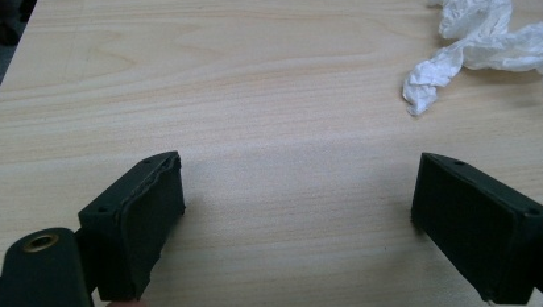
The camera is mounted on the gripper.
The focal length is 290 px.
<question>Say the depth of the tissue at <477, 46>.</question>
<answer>4.7 in</answer>
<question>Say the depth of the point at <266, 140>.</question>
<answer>4.5 in</answer>
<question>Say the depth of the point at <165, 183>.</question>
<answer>3.0 in</answer>
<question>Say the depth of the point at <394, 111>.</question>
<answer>4.8 in</answer>
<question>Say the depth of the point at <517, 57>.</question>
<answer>4.5 in</answer>
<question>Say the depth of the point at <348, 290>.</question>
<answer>3.5 in</answer>
